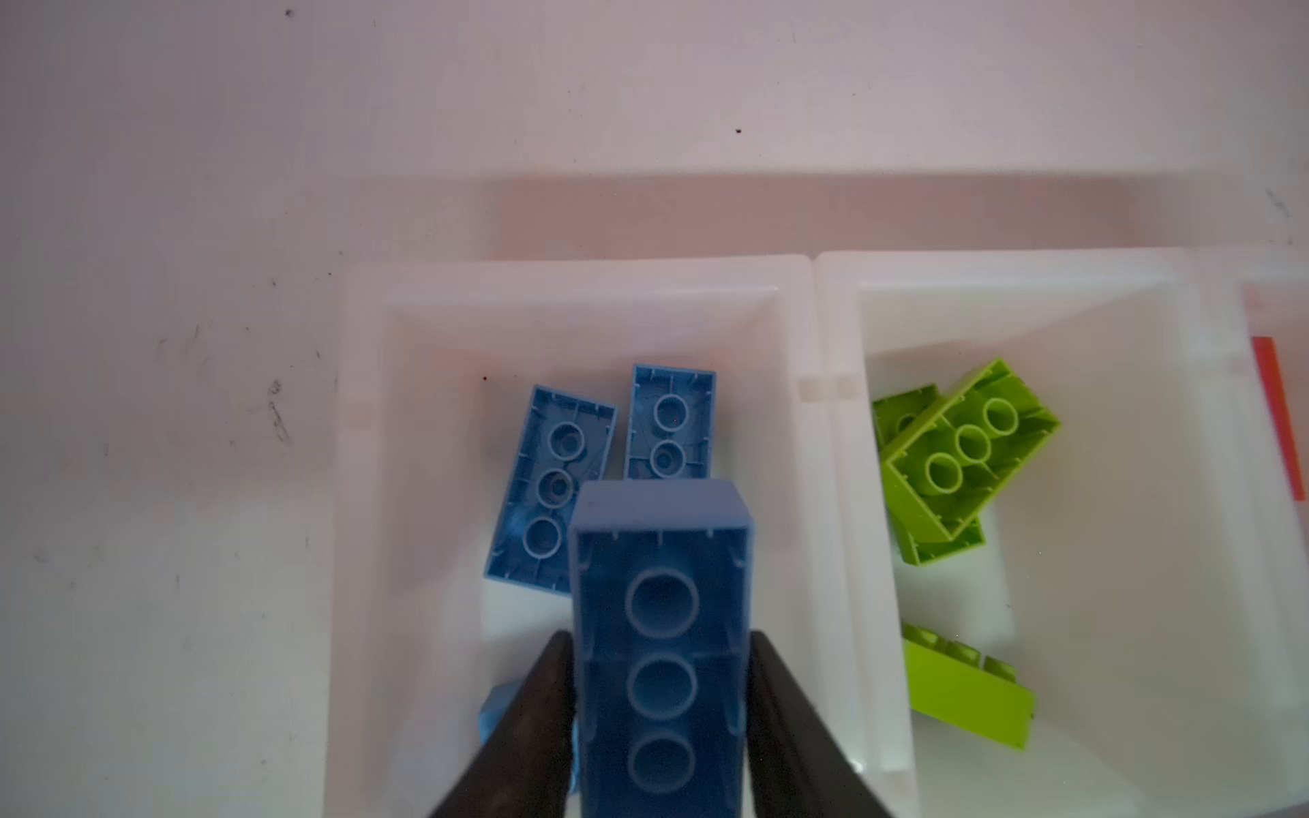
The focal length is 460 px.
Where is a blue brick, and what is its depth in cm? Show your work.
Location: (662, 566)
Edge pixels: (575, 645), (749, 645)
Size in pixels = 749 - 575 = 174 px
Physical size ~ 3.0 cm
Depth = focal length * physical size / size in pixels = 460 * 3.0 / 174 = 7.9 cm
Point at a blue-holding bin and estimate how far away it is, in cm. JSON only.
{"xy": [573, 273], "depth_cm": 12.0}
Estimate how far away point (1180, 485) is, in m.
0.136
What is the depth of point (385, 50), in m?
0.206
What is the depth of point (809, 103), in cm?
22.6
